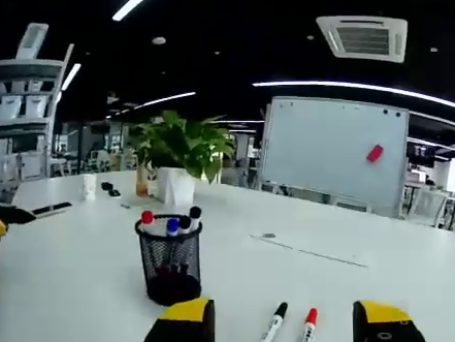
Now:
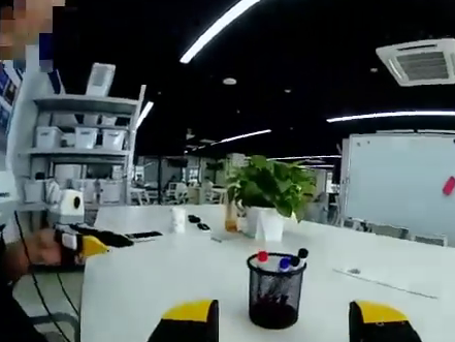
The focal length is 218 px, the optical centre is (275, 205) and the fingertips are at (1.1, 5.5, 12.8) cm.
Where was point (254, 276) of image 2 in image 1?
[143, 243]
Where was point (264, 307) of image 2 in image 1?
[163, 279]
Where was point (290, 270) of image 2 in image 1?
[180, 233]
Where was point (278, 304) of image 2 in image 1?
[178, 274]
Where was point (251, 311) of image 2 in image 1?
[148, 284]
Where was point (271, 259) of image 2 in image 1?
[159, 221]
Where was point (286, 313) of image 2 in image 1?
[188, 285]
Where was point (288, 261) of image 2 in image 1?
[177, 223]
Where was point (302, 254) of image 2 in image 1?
[195, 214]
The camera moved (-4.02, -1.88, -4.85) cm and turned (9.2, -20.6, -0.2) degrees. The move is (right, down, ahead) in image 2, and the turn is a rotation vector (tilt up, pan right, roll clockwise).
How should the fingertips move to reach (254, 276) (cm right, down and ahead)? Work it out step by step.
Match in image 1: (143, 243)
Lens distortion: too large to triangulate
Depth ≈ 29.6 cm
Right of the camera ≈ -3.0 cm
Down from the camera ≈ 10.0 cm
From the fingertips = (right, down, depth) - fingertips = (-3.0, 10.0, 29.6) - (1.1, 5.5, 12.8) = (-4.1, 4.5, 16.8) cm
Would closing now pinch that exact spot? no
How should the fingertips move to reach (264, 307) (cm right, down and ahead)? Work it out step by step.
Match in image 1: (163, 279)
Lens distortion: too large to triangulate
Depth ≈ 28.9 cm
Right of the camera ≈ -1.5 cm
Down from the camera ≈ 14.7 cm
From the fingertips = (right, down, depth) - fingertips = (-1.5, 14.7, 28.9) - (1.1, 5.5, 12.8) = (-2.6, 9.2, 16.1) cm
Would closing now pinch that exact spot? no
